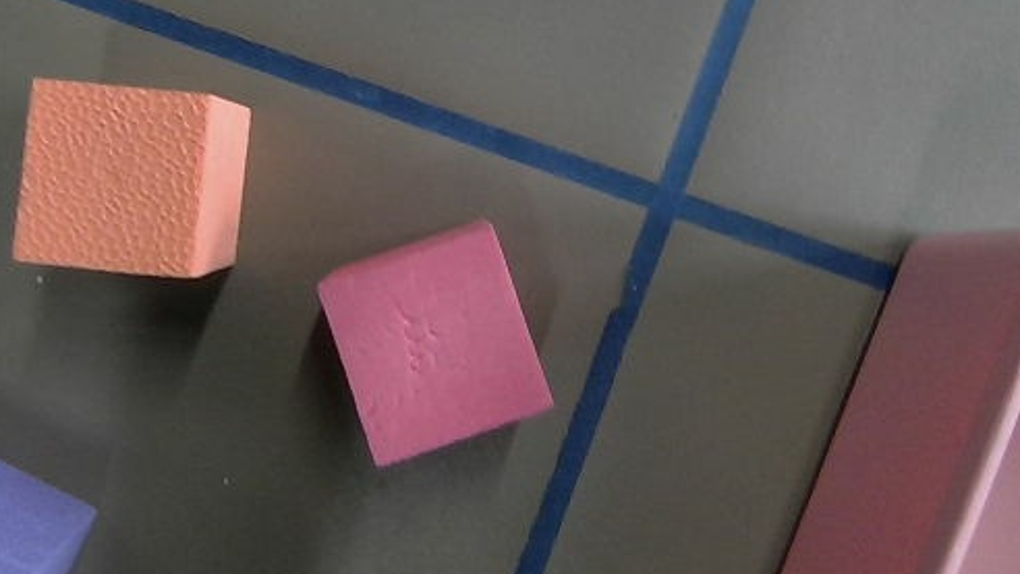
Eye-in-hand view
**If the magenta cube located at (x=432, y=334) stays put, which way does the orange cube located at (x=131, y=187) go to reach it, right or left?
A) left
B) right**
B

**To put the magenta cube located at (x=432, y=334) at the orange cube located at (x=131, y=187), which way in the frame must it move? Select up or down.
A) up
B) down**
A

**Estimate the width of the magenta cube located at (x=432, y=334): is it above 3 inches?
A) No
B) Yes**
A

